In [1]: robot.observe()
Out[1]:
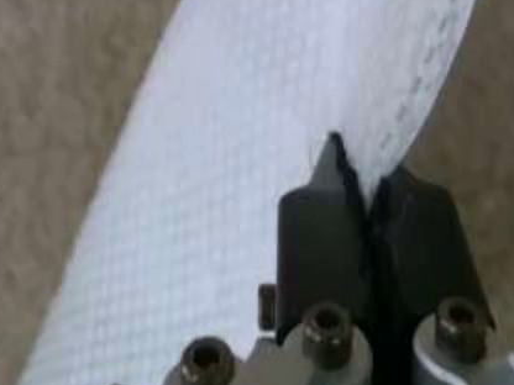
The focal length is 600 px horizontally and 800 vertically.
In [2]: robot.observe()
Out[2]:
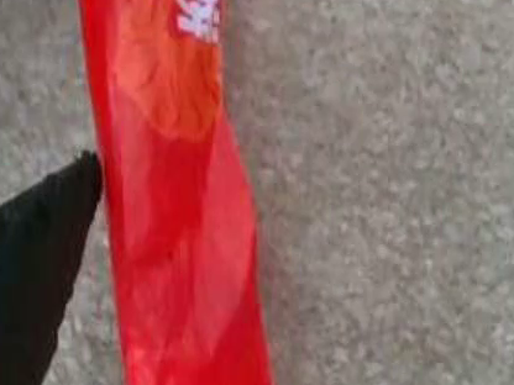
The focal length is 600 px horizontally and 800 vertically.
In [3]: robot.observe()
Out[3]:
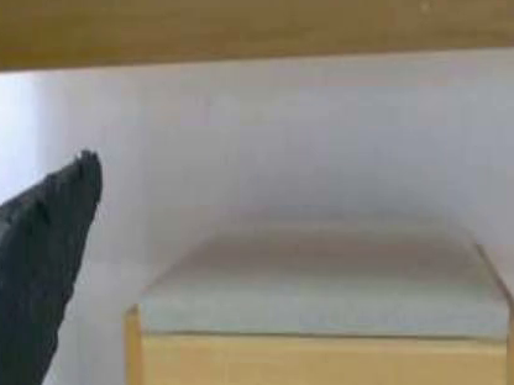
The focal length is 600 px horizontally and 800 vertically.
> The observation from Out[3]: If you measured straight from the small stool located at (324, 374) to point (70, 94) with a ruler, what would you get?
Approximately 51.9 cm.
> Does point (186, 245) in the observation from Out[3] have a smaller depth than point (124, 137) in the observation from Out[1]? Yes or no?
No.
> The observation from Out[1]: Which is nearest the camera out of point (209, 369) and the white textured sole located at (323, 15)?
Point (209, 369).
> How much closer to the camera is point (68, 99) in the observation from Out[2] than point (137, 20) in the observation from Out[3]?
55.5 cm.
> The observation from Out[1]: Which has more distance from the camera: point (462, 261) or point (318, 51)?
Point (318, 51).
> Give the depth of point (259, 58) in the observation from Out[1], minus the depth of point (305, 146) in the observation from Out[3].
-61.0 cm.
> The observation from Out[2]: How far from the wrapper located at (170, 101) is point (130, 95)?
Approximately 0.8 cm.
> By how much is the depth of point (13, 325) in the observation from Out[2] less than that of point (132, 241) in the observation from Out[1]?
8.8 cm.
